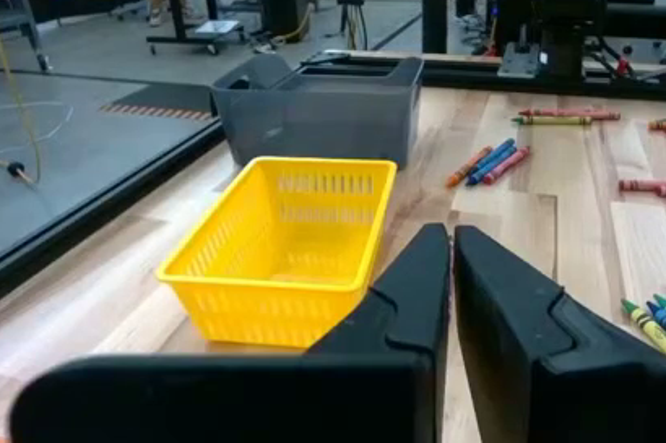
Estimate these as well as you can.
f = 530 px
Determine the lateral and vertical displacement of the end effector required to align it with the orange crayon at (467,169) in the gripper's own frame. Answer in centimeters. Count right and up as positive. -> (4.8, -12.9)
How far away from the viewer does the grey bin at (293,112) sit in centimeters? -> 48.7
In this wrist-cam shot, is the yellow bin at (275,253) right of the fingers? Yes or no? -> no
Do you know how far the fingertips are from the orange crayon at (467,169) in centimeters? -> 39.6
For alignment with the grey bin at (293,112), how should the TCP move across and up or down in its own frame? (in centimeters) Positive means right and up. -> (-11.4, -7.4)
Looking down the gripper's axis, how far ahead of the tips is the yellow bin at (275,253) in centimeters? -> 24.5
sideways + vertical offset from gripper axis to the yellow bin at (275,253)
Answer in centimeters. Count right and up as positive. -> (-10.7, -14.6)
